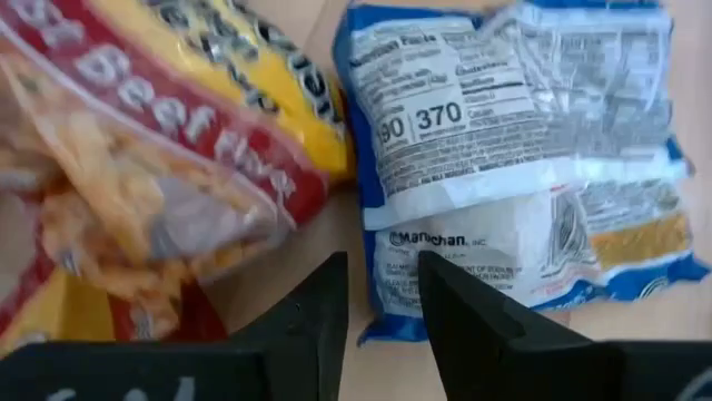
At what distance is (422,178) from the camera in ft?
0.329

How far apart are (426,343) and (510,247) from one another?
0.049 metres

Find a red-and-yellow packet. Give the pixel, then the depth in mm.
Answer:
(145, 167), 70 mm

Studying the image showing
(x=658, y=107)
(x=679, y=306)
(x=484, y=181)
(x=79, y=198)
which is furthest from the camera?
(x=679, y=306)

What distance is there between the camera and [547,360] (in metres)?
0.049

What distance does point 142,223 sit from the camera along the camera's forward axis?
6.7 cm

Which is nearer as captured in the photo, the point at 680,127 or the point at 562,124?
the point at 562,124

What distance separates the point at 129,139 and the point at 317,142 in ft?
0.140

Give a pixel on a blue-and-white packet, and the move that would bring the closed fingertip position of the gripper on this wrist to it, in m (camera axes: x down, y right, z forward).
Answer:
(523, 157), offset (-0.031, 0.037, -0.007)

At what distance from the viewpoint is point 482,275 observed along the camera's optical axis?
104 mm

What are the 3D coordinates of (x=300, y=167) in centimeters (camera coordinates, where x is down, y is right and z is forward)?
(-0.9, -1.3, 8.9)

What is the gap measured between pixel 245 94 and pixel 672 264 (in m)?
0.154

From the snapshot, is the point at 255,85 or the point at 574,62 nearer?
the point at 255,85

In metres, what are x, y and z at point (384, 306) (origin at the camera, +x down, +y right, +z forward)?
(0.032, 0.009, 0.110)

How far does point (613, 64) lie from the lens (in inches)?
4.74

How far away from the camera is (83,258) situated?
0.225 ft

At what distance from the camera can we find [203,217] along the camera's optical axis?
7.3cm

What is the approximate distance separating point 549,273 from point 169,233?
0.103m

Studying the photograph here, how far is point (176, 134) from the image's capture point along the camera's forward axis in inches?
2.88
